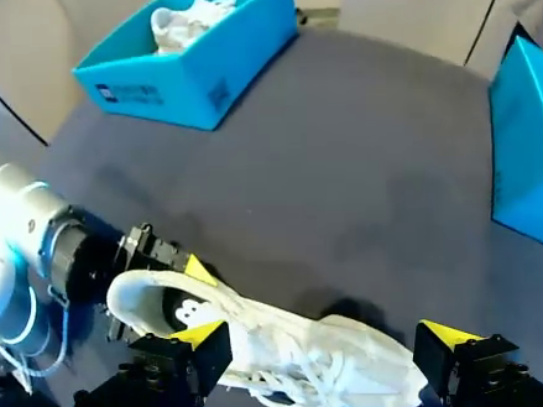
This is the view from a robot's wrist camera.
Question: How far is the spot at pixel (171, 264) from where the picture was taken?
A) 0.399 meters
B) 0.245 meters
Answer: B

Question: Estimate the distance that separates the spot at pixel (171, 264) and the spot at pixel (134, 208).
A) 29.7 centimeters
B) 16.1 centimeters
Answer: B

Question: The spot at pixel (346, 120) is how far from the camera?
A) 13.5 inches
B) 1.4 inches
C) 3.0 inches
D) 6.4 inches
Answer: A

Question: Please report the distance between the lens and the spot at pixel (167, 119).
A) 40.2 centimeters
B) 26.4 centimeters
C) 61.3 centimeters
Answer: A

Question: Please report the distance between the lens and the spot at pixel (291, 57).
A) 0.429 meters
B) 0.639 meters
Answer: A

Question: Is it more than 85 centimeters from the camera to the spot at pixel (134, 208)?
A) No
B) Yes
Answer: A

